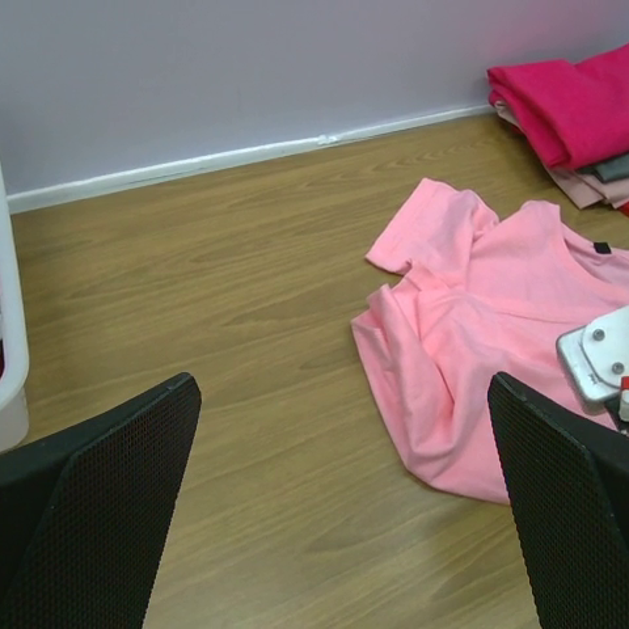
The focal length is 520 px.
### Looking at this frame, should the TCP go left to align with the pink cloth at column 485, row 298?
No.

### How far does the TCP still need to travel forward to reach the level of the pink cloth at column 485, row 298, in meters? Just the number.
0.280

